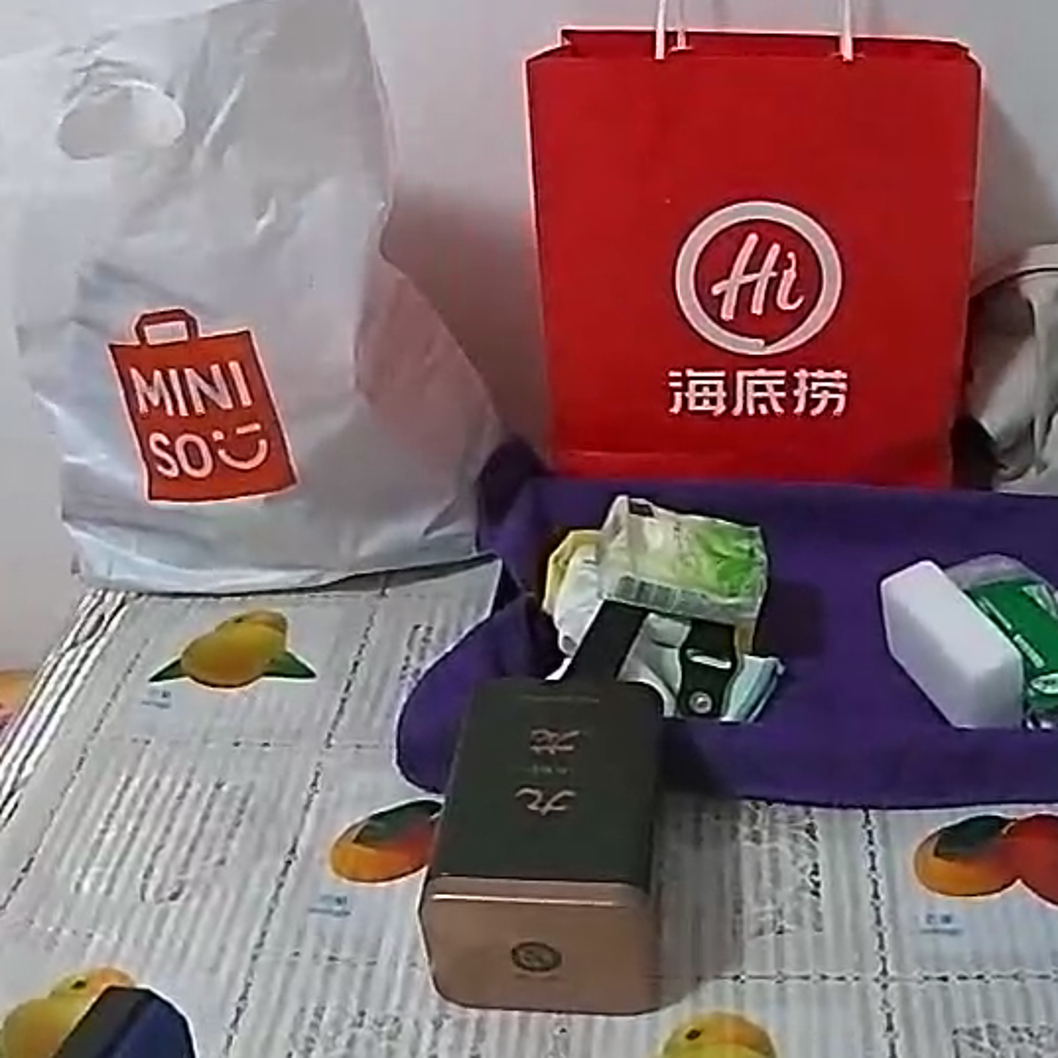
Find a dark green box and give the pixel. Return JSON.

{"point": [544, 846]}

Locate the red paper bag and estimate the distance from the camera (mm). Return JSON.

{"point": [757, 264], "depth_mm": 601}

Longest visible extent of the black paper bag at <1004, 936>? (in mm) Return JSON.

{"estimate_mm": null}

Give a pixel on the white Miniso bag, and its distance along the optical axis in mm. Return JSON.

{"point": [215, 343], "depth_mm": 528}

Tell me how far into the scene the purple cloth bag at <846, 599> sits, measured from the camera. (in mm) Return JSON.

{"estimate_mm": 639}

